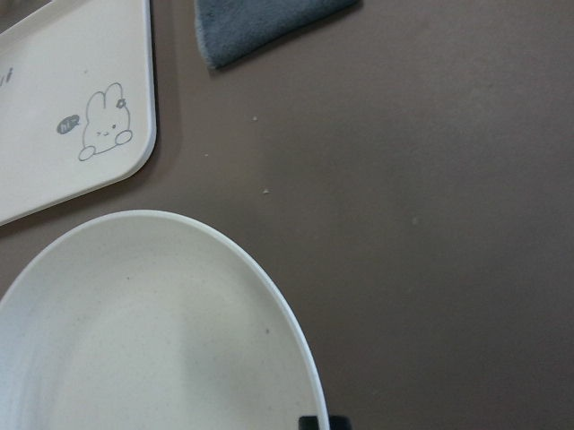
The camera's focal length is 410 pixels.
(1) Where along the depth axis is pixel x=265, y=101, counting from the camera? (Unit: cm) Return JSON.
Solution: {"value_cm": 28.8}
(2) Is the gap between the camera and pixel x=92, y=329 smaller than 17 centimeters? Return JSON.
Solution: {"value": false}
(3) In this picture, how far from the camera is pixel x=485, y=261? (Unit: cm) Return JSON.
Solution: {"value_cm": 20.6}
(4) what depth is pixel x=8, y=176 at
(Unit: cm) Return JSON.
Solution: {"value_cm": 39.0}
